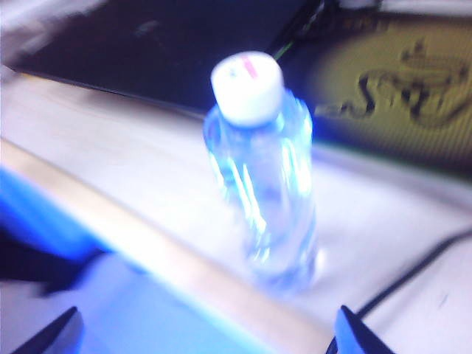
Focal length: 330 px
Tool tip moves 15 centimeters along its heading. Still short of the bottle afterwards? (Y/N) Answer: N.
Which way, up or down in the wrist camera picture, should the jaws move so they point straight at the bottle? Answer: Up.
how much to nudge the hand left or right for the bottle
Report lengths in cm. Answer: Right 1.5 centimeters.
